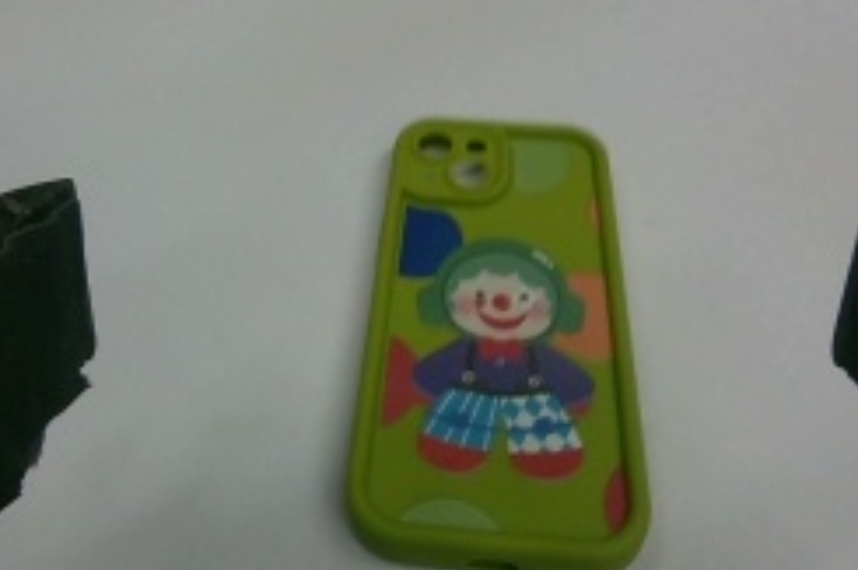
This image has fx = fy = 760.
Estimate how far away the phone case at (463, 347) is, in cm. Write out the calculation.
Real size ≈ 7.3 cm
Edge pixels: (369, 341), (632, 358)
Size in pixels = √((632 - 369)² + (358 - 341)²) = 264 px
Distance = focal length · real size / size in pixels = 760 · 7.3 / 264 = 21.0 cm
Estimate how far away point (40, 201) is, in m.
0.082
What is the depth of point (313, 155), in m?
0.285
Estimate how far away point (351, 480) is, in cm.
18.9
